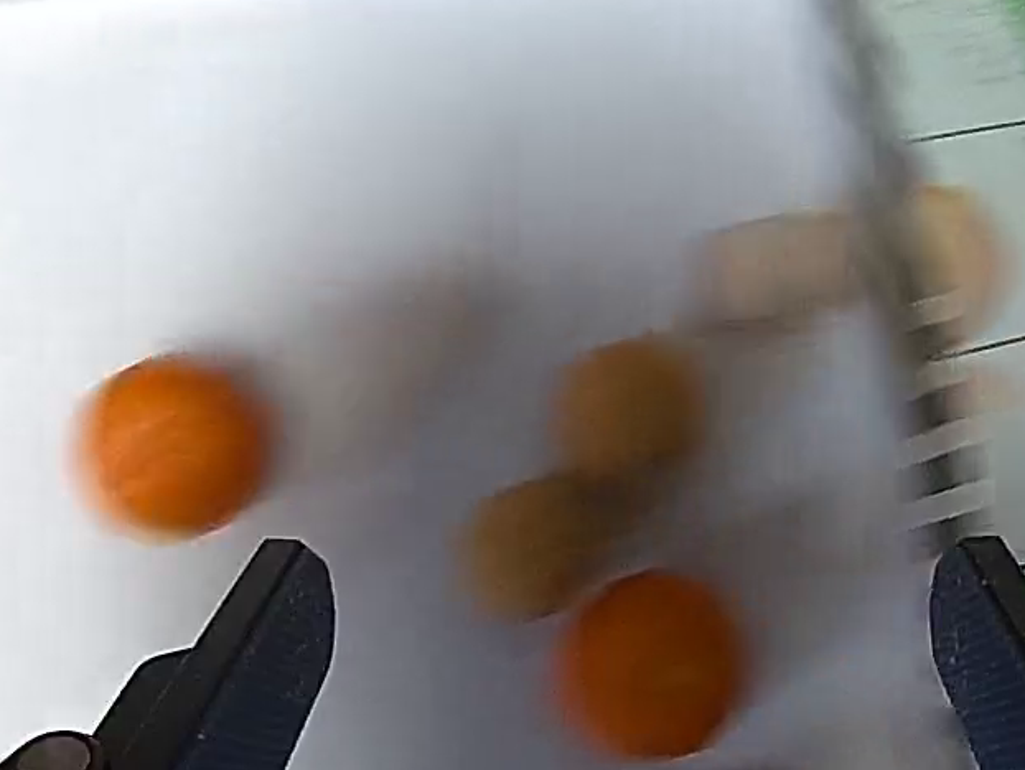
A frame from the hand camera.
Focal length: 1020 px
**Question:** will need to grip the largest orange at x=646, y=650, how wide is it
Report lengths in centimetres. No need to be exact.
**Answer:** 3 cm.

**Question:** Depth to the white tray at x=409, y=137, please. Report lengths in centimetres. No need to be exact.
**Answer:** 21 cm.

